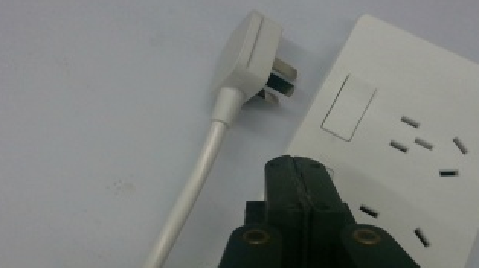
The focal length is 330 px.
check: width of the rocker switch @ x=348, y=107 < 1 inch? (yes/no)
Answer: Yes.
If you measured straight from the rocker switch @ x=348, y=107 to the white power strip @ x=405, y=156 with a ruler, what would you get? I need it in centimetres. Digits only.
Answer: 3.2
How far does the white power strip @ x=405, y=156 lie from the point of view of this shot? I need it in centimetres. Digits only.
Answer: 14.0
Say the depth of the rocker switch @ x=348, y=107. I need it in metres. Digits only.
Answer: 0.145
